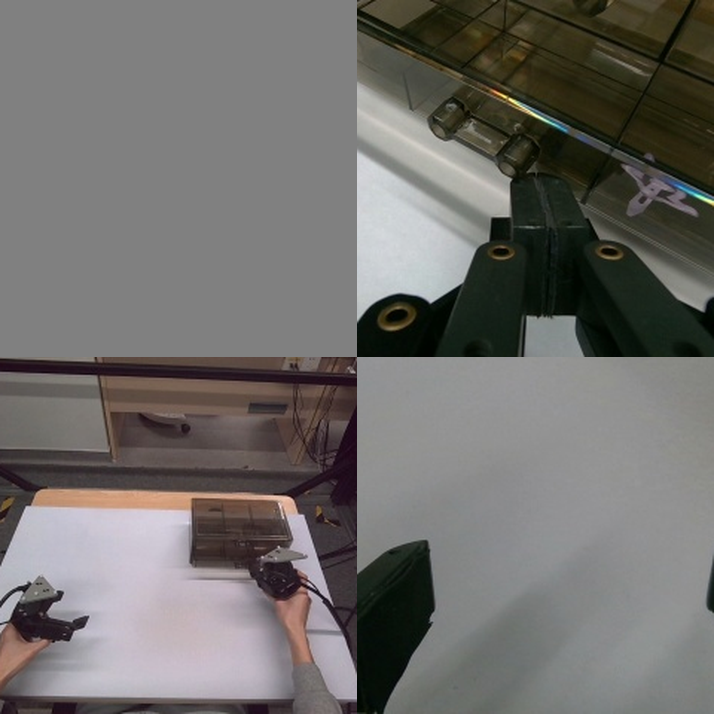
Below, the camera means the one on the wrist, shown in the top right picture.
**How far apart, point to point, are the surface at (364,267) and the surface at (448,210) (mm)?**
roughly 40 millimeters

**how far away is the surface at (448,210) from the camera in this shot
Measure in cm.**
roughly 14.1 centimeters

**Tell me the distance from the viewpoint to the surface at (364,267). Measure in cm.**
roughly 12.2 centimeters

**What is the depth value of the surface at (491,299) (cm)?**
roughly 5.5 centimeters

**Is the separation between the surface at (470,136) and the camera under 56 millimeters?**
no

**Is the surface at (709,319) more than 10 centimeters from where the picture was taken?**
no

